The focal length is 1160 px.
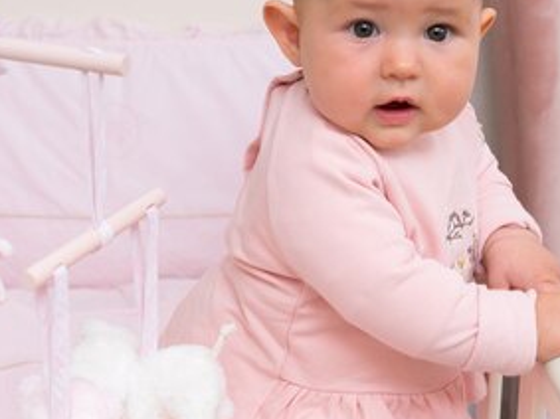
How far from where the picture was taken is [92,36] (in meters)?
1.46

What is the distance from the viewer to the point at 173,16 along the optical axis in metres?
1.55

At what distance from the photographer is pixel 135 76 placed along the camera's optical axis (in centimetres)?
144

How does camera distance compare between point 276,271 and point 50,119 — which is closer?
point 276,271

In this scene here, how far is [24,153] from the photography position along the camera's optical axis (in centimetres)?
142

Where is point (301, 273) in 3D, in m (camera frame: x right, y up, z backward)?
(0.02, -0.05, -0.87)

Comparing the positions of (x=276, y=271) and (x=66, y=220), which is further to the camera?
(x=66, y=220)

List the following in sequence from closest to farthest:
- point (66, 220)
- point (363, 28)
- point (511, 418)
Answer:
point (363, 28) < point (66, 220) < point (511, 418)

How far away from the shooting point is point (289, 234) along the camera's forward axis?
33.6 inches

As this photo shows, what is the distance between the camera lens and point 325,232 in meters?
0.84

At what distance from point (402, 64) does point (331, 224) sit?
4.9 inches

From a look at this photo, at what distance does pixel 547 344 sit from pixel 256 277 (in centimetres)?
23

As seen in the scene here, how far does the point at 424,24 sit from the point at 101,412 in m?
0.35

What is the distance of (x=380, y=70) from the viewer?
2.70 feet

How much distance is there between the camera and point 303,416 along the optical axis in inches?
35.7

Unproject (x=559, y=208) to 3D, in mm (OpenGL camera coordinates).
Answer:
(354, 2, -1517)

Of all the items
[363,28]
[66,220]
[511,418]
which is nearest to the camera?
[363,28]

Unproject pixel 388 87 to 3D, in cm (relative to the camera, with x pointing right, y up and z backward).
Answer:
(8, 9, -83)

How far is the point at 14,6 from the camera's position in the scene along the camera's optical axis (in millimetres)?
1515

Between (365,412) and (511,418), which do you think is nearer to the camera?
(365,412)

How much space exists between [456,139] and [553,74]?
0.54 m

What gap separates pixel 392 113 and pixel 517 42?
0.67m

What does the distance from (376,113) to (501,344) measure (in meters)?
0.19
